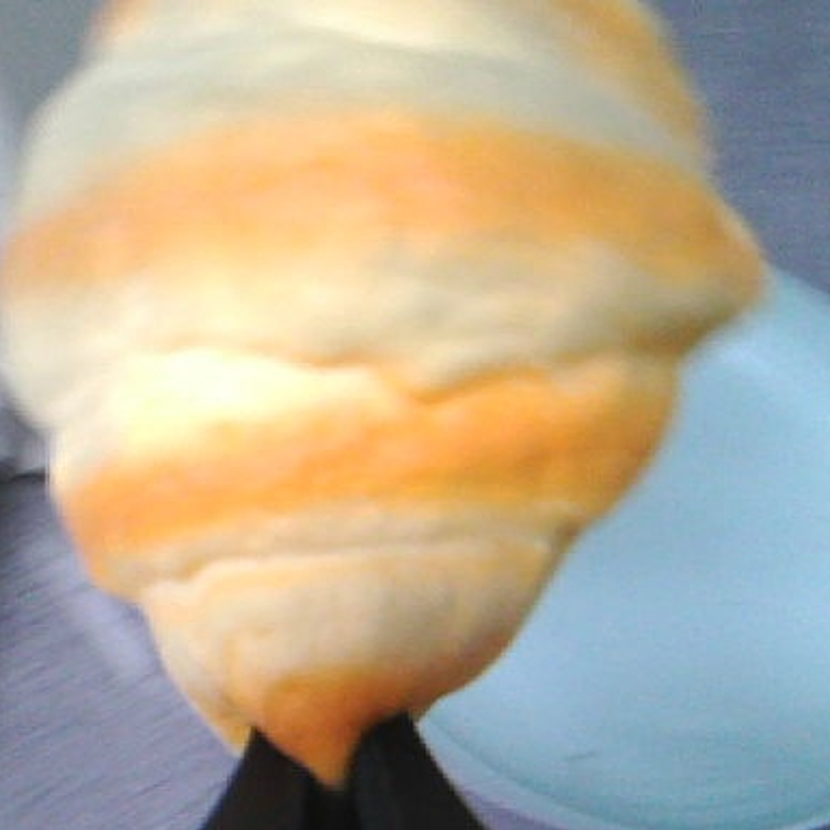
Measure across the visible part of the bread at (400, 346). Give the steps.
Actual size ≈ 7.6 cm
Edge pixels: (65, 82), (608, 510)
Apparent size = √((608 - 65)² + (510 - 82)²) = 691 px
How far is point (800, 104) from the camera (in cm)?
43.2
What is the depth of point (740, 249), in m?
0.118
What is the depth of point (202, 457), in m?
0.097
